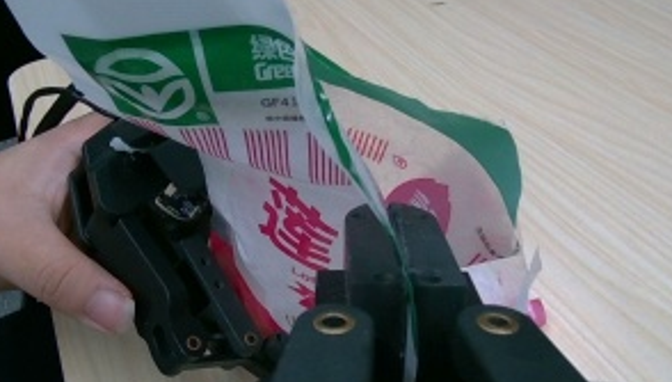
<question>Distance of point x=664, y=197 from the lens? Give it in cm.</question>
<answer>29 centimeters</answer>
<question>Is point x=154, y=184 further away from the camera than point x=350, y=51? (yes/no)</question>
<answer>no</answer>
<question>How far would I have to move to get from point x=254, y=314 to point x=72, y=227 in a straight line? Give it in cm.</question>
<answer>8 centimeters</answer>
